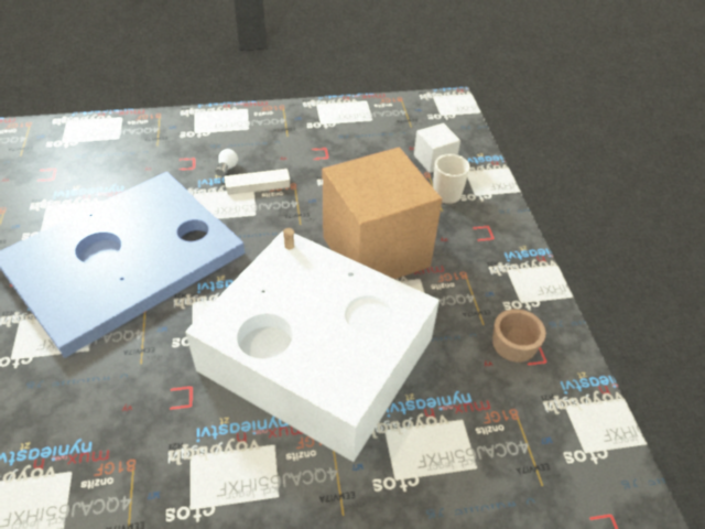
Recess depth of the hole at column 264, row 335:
1.9 cm
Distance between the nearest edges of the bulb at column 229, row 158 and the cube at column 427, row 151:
20.4 cm
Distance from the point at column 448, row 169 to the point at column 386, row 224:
17.9 cm
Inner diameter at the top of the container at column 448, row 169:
3.4 cm
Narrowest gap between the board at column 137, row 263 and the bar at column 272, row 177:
3.6 cm
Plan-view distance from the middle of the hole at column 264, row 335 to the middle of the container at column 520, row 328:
21.9 cm
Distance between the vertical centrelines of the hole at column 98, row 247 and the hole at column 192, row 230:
9.0 cm
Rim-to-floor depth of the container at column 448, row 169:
3.8 cm
